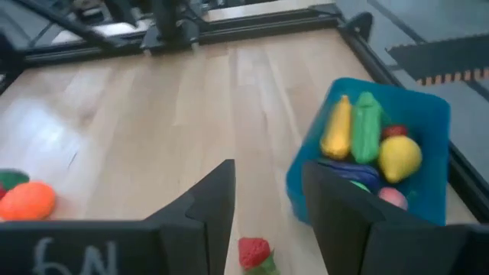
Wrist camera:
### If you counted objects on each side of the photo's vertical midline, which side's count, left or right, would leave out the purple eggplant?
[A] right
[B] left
B

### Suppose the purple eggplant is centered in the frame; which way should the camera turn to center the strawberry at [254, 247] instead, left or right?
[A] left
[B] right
A

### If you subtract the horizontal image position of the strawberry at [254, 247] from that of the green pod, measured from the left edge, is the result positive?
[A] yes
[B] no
A

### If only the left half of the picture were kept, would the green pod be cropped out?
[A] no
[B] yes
B

